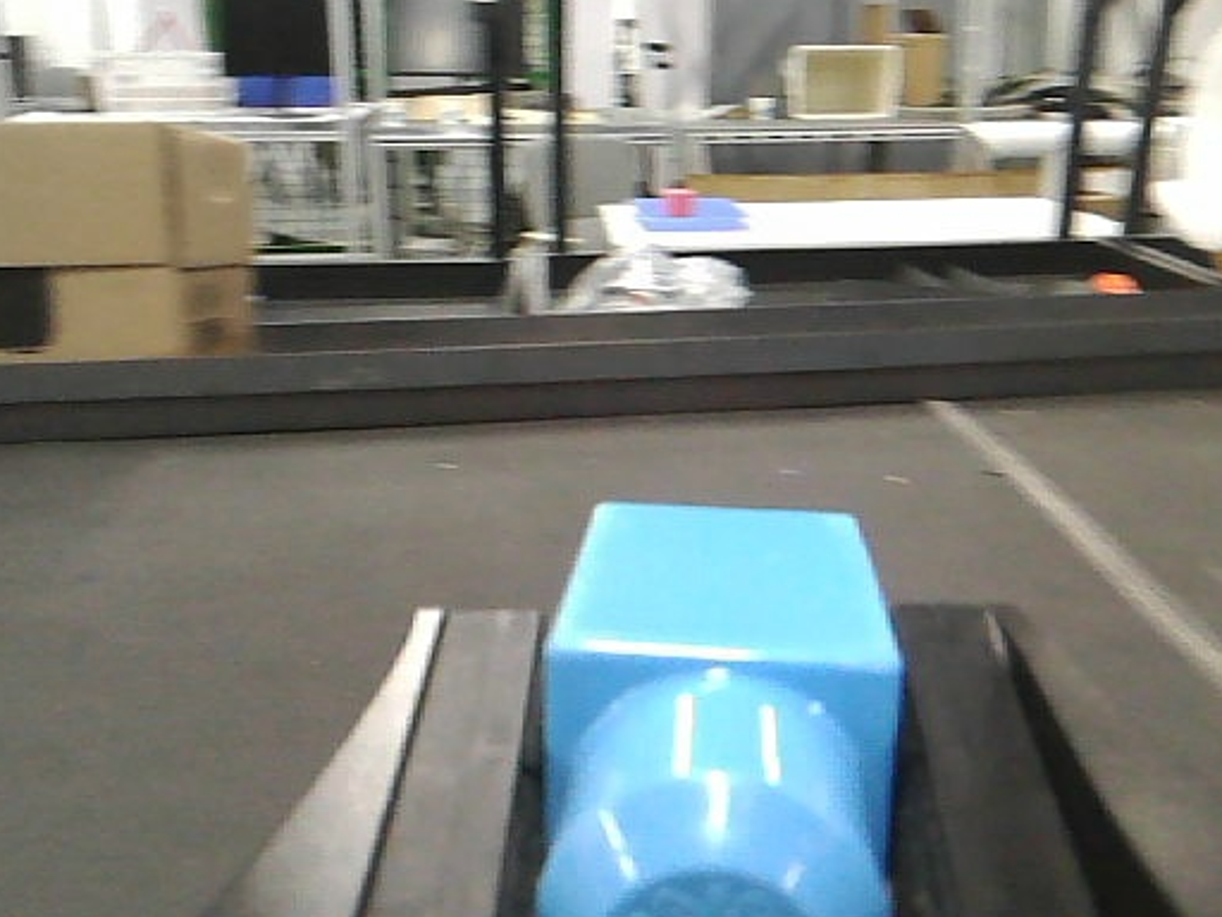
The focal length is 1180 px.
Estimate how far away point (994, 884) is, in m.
0.081
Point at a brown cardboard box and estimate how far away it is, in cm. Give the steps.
Location: (39, 192)
Edges: (100, 122), (100, 263)
Size in pixels = 263 - 122 = 141 px
Physical size ≈ 12.2 cm
Distance = focal length · physical size / size in pixels = 1180 · 12.2 / 141 = 102.1 cm
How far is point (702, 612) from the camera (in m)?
0.103
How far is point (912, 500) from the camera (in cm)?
94.0
